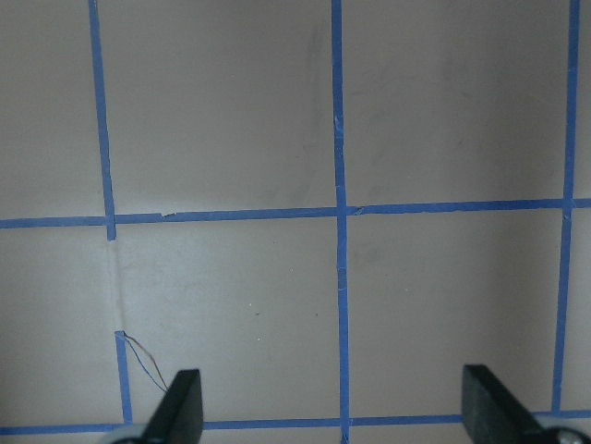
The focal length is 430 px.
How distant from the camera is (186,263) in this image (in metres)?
0.46

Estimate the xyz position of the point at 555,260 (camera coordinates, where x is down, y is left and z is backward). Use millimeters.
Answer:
(40, -277, -458)

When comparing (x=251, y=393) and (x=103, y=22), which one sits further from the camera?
(x=251, y=393)

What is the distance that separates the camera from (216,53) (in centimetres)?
42.8

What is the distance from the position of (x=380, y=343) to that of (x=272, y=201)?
19.7cm

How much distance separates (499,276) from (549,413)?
175 millimetres

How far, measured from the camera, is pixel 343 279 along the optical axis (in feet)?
1.52

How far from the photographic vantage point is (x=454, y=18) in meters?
0.42

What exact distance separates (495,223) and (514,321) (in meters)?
0.11

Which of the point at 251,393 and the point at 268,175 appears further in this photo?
the point at 251,393

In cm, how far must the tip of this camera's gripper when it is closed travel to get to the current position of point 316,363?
33.2

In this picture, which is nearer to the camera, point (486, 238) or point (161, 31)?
point (161, 31)

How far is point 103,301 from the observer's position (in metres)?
0.47

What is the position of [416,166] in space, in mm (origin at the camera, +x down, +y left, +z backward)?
(-59, -125, -444)

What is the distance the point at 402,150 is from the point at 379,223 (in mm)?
79

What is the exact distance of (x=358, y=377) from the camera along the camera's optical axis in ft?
1.57

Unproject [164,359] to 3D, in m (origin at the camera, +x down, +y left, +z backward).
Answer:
(0.151, 0.147, -0.477)

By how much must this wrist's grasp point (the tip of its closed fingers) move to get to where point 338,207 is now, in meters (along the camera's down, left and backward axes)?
(-0.074, -0.032, -0.291)

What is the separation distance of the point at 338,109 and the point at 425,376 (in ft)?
1.00

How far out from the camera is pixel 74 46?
429 millimetres

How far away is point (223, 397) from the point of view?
0.48 m

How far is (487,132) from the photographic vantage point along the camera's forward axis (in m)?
0.44

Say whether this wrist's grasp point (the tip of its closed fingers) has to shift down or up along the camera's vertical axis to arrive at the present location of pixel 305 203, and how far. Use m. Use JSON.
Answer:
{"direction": "up", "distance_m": 0.078}

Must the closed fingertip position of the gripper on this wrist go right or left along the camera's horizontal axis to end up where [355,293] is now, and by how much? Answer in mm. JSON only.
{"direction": "right", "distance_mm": 52}

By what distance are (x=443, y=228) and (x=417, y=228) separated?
2.7 centimetres
